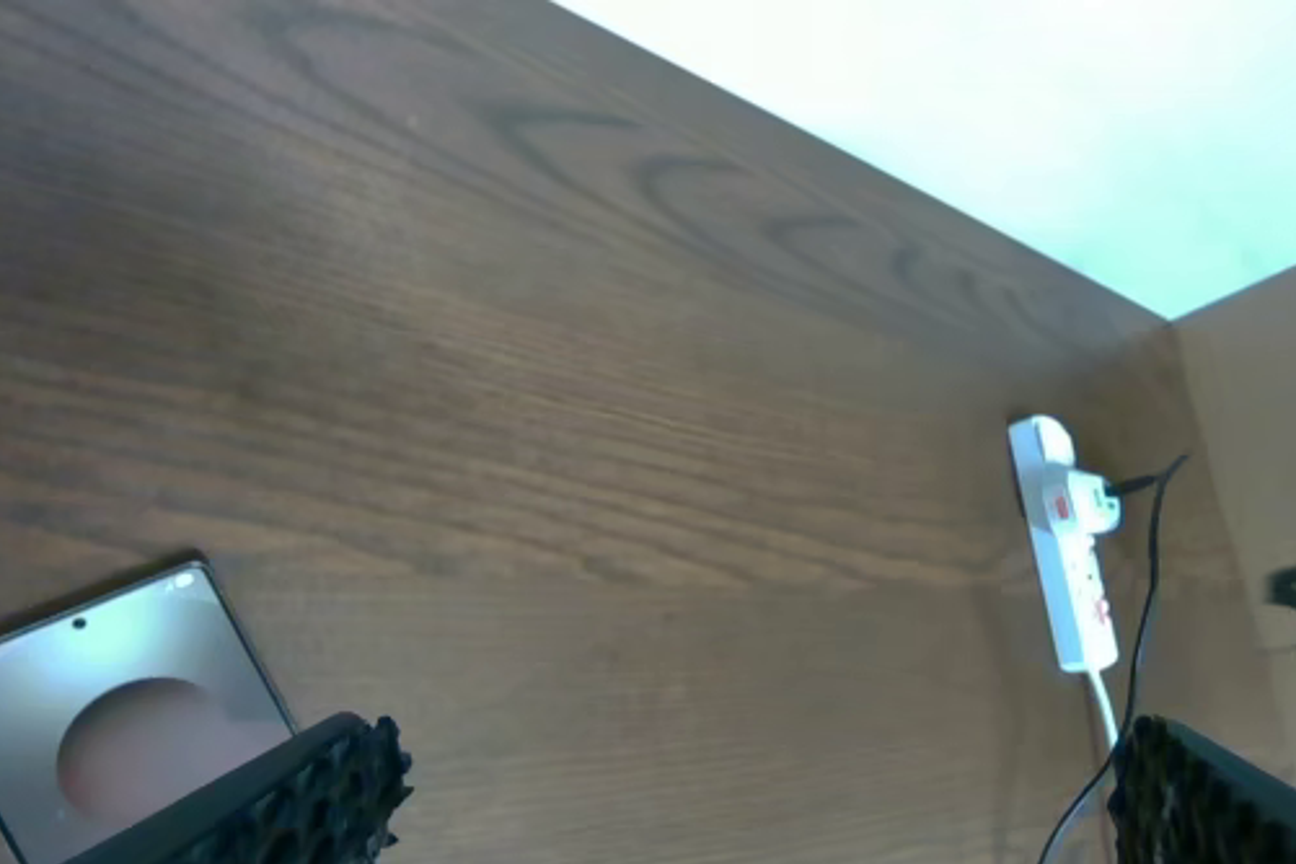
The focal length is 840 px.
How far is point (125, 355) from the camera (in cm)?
30.0
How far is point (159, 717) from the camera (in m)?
0.271
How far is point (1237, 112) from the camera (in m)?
0.695
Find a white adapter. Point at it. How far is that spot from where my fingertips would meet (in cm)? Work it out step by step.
Where the fingertips would meet: pixel (752, 764), depth ~ 9.5 cm
White adapter: pixel (1072, 508), depth ~ 65.0 cm
Ahead = object depth - fingertip depth = 65.0 - 9.5 = 55.5 cm
Right of the fingertips ~ 24.2 cm
Down from the fingertips ~ -0.2 cm
Distance = sqrt(ahead**2 + right**2 + down**2) = sqrt(55.5**2 + 24.2**2 + (-0.2)**2) = 60.5 cm
